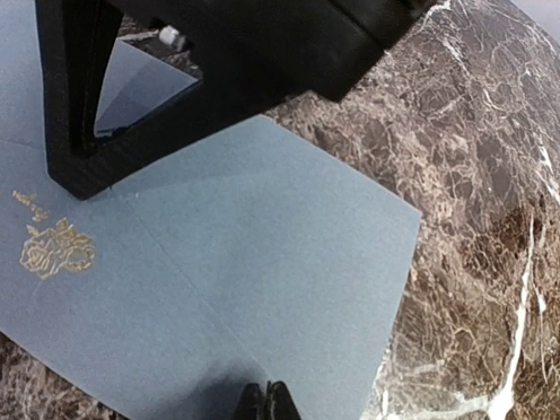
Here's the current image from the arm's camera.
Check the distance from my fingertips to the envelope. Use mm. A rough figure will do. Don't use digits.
forty-one millimetres

